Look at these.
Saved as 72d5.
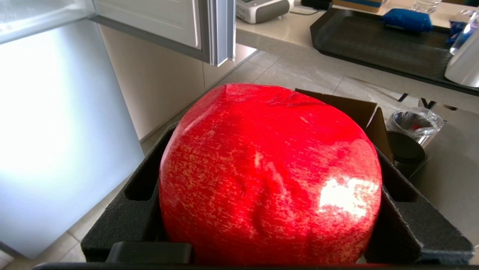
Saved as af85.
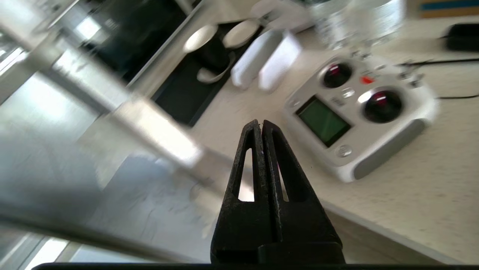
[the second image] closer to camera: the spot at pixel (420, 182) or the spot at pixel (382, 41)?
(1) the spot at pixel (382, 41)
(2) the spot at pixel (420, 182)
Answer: 2
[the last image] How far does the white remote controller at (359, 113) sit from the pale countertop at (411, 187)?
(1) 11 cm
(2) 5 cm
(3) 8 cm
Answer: 1
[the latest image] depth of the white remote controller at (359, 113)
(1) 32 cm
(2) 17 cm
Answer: 1
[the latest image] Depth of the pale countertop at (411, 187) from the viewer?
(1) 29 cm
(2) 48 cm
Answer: 1
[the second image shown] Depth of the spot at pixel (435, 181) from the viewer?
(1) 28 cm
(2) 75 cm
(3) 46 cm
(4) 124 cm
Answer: 1
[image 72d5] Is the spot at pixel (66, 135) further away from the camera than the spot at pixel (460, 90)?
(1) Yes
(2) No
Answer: 1
